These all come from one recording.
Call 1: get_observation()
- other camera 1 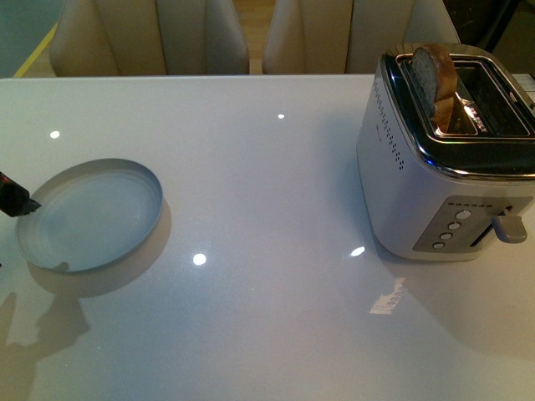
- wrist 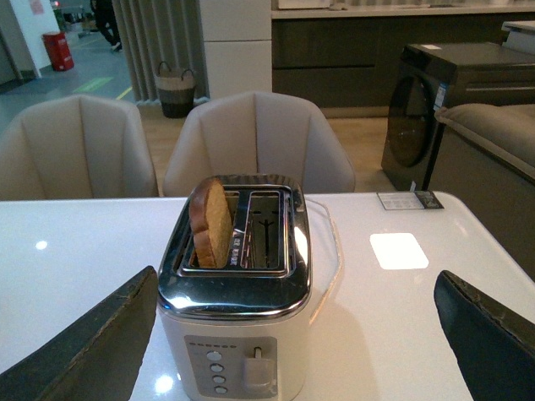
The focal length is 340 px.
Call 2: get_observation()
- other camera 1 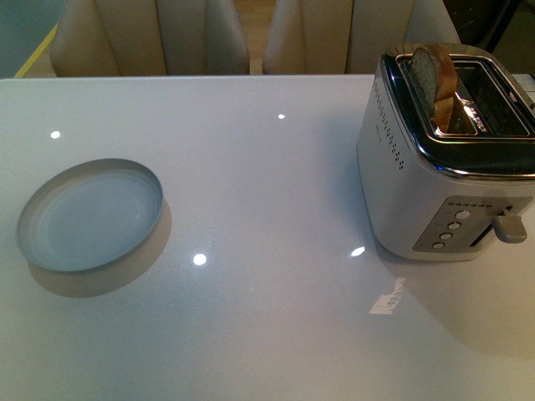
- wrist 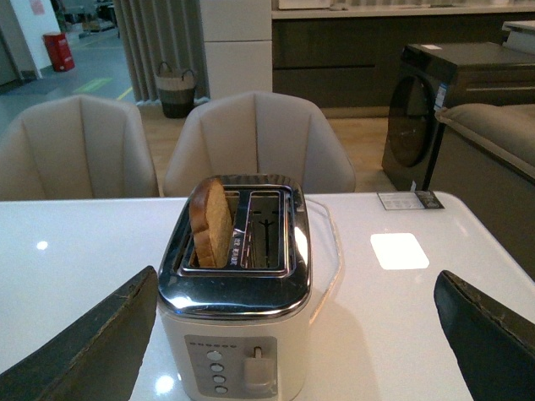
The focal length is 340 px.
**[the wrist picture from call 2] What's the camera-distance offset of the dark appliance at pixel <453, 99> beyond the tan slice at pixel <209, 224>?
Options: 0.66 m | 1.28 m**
1.28 m

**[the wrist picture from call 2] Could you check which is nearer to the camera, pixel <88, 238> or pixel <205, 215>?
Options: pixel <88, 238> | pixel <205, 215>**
pixel <205, 215>

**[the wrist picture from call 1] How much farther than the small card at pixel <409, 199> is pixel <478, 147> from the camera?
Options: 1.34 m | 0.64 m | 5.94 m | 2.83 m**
0.64 m

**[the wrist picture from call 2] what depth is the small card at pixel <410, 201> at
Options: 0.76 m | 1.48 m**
0.76 m

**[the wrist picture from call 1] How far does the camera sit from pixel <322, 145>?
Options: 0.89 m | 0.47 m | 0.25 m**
0.89 m

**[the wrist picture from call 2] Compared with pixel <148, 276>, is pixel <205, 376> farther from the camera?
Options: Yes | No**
Yes

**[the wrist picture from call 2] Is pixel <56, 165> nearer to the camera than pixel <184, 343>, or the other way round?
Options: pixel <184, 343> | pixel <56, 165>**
pixel <184, 343>

